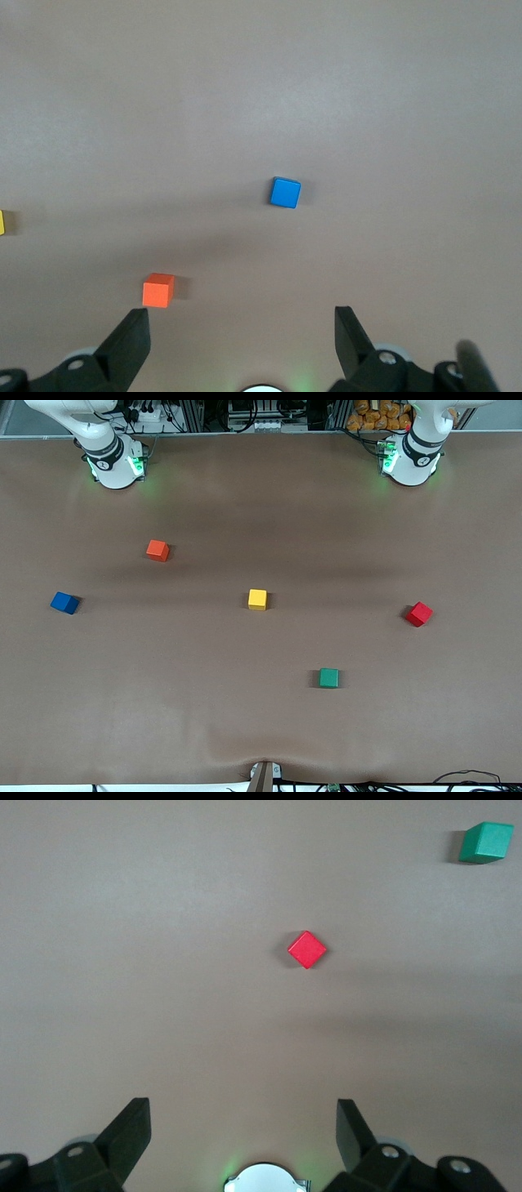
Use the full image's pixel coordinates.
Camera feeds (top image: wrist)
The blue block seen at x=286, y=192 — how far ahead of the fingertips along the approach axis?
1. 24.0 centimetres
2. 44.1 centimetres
2
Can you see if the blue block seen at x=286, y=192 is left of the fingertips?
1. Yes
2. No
2
